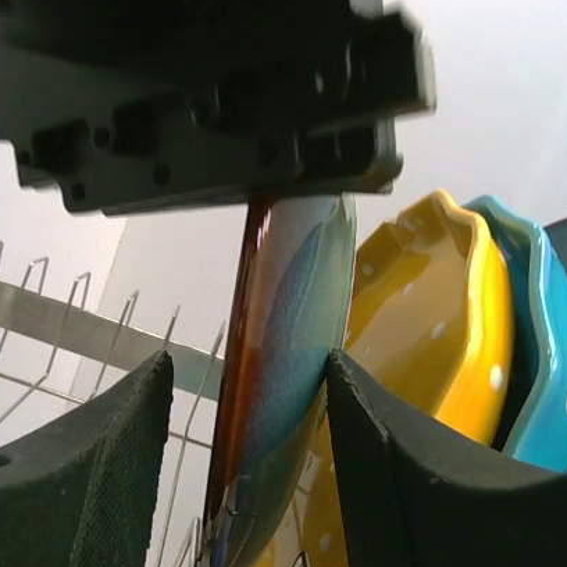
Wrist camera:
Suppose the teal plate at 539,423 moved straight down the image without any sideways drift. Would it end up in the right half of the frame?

Yes.

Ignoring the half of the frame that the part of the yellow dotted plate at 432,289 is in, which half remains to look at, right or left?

Left.

